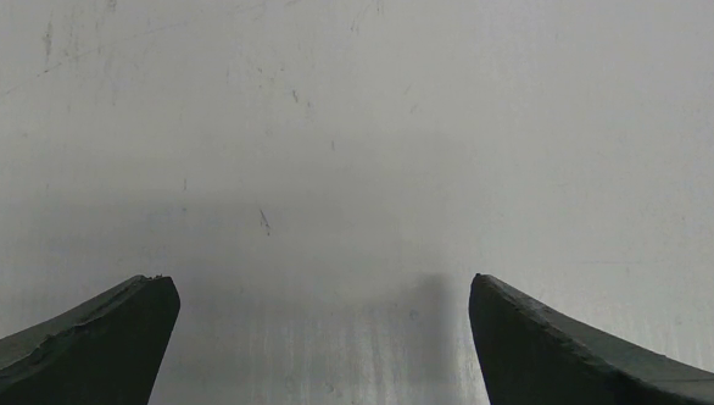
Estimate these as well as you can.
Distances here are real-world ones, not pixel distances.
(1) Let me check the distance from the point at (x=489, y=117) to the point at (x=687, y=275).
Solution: 9.1 centimeters
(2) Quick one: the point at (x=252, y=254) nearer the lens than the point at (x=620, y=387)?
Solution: No
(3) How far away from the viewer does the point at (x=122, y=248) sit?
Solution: 17.3 centimeters
